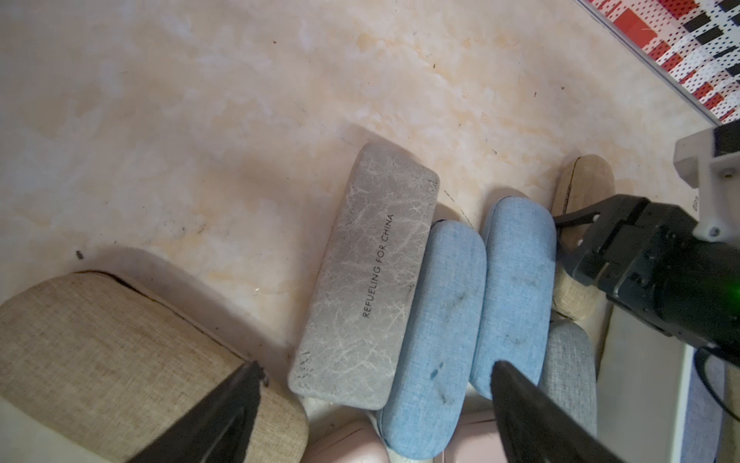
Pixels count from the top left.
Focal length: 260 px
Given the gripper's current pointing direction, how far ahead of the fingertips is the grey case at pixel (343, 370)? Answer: 4.2 cm
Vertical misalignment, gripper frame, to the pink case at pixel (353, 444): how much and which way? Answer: down: 9.8 cm
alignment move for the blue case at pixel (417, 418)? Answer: right: 2.9 cm / down: 9.0 cm
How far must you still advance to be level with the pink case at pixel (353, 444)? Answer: 2.6 cm
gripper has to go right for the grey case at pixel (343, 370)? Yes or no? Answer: no
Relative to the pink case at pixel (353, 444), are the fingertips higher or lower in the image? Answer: higher
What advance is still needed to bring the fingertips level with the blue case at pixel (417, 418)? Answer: 3.6 cm
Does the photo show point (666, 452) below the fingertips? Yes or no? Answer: yes
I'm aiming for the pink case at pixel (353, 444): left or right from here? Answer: left
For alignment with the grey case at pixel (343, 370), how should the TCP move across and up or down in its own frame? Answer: left: 1.7 cm / down: 5.4 cm
